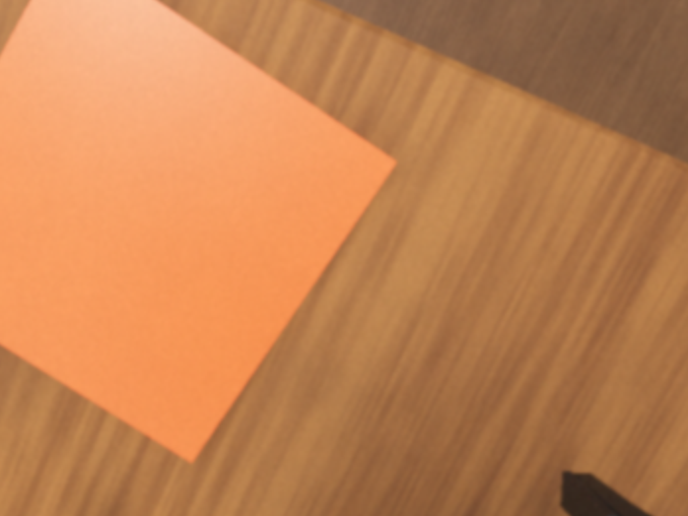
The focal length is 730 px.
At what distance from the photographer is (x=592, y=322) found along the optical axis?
0.605ft

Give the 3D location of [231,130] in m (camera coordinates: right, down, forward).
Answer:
(-0.026, -0.029, 0.168)

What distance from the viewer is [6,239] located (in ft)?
0.548

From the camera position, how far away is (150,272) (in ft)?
0.561

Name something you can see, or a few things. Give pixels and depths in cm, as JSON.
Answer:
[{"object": "tile", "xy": [135, 205], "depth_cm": 16.9}]

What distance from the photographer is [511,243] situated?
0.180 m

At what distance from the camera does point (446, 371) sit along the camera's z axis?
0.183 m

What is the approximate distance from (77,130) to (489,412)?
12.1 centimetres

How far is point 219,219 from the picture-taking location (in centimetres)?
17.1

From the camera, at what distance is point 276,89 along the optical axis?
0.168m

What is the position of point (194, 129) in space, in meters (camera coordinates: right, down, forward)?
(-0.035, -0.030, 0.167)

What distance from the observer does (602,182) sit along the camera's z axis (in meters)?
0.180
